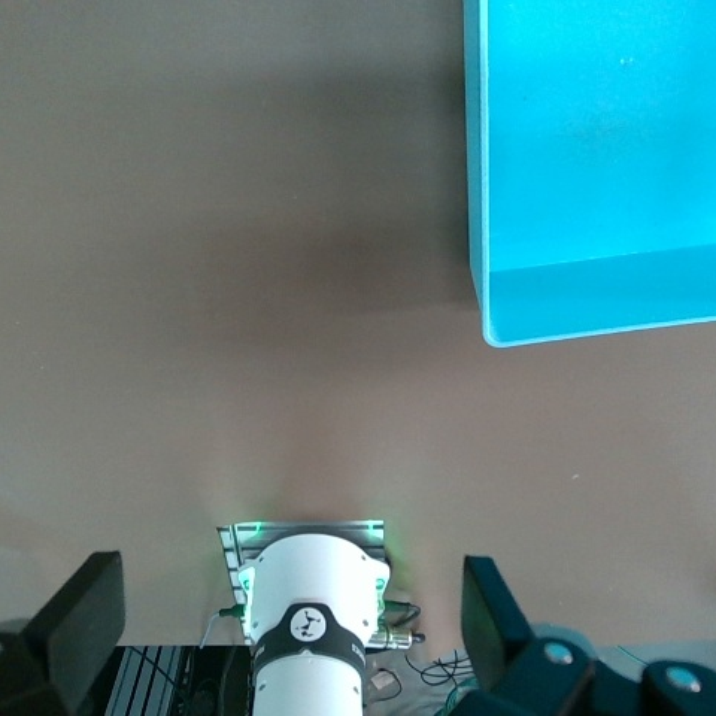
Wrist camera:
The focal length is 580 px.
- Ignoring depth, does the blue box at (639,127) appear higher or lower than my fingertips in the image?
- The blue box at (639,127) is higher in the image.
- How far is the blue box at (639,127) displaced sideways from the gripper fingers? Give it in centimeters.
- From here, 23.8 cm right.
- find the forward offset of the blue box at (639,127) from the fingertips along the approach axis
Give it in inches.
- 11.2 in ahead.
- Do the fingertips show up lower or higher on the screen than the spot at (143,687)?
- In the shot, the fingertips appear higher than the spot at (143,687).
